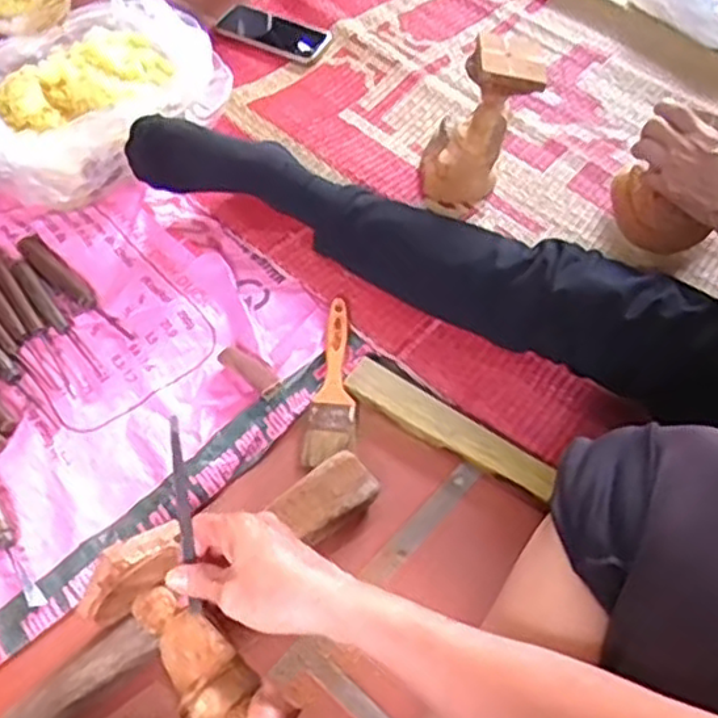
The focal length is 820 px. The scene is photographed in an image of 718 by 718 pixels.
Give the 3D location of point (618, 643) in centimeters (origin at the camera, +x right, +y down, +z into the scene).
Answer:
(15.6, 17.1, 49.8)

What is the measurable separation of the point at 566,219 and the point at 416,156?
193 millimetres

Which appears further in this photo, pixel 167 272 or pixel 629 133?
pixel 629 133

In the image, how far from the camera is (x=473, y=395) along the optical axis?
793 mm

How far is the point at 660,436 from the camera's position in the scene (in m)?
0.549

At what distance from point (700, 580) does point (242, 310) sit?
48.9cm

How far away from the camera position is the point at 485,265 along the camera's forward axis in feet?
2.576

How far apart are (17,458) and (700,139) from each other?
0.683 meters

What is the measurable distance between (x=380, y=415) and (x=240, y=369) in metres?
0.138

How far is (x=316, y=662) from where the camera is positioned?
2.135 ft

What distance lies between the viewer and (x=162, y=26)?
948 mm

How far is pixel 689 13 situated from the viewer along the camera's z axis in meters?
1.158

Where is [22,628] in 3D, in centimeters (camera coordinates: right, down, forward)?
(-26.1, 20.9, 64.3)

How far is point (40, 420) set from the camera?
0.745 meters

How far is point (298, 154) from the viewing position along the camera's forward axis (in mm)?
960

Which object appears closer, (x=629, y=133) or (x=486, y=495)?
(x=486, y=495)

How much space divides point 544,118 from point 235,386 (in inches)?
22.21

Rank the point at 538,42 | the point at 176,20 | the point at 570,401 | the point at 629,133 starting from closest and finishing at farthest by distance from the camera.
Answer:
the point at 570,401 < the point at 176,20 < the point at 629,133 < the point at 538,42

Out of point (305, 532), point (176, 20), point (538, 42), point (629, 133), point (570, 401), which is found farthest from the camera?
point (538, 42)

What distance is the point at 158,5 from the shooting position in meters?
0.939

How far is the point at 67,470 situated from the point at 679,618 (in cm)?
50.4

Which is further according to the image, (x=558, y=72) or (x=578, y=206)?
(x=558, y=72)

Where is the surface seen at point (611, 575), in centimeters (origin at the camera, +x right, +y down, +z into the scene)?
(15.4, 13.2, 50.5)
